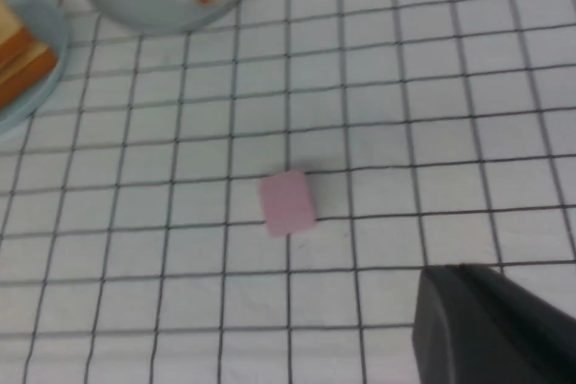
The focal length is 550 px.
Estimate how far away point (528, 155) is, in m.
0.411
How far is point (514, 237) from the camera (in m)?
0.384
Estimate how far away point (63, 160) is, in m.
0.496
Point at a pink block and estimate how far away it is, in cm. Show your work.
Location: (286, 201)
Edge pixels: (279, 174), (294, 232)
Size in the image = sqrt((294 - 279)**2 + (232 - 174)**2) = 60 px
True size ~ 4.5 cm
Depth = focal length * true size / size in the image = 550 * 4.5 / 60 = 41.2 cm
